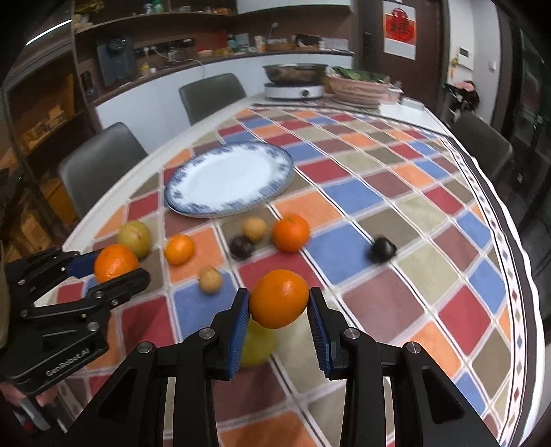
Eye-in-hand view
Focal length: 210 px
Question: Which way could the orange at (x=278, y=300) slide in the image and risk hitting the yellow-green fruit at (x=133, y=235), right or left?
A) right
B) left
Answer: B

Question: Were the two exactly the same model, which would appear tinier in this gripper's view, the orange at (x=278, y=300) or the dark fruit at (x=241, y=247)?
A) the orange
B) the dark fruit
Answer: B

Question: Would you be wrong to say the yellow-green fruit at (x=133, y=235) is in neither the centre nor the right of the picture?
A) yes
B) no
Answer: B

